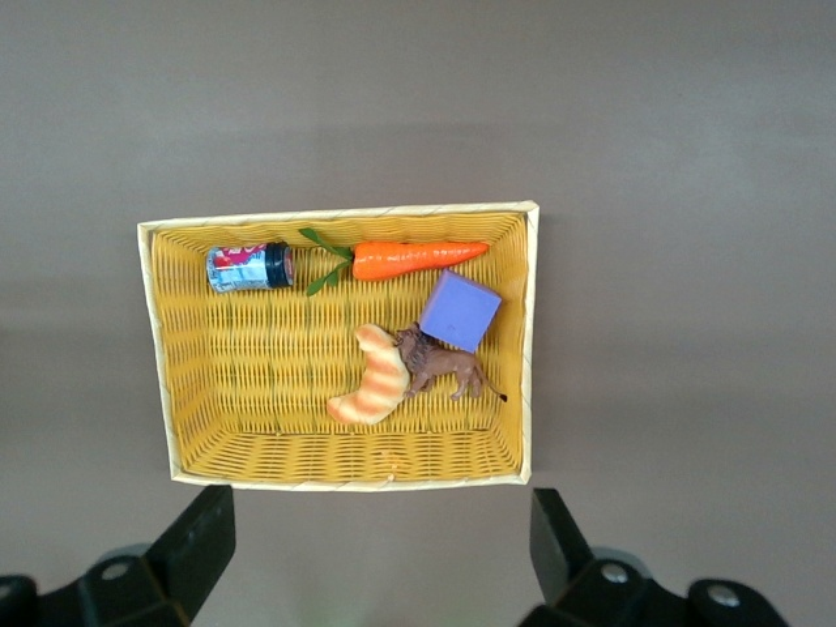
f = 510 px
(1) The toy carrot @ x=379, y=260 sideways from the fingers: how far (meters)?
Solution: Left 0.028 m
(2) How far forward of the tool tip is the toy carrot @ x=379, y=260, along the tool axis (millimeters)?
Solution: 364 mm
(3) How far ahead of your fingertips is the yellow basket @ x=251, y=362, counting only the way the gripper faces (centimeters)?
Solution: 40.9 cm
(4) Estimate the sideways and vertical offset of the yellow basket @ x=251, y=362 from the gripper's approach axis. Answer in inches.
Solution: Left 7.0 in, down 1.6 in
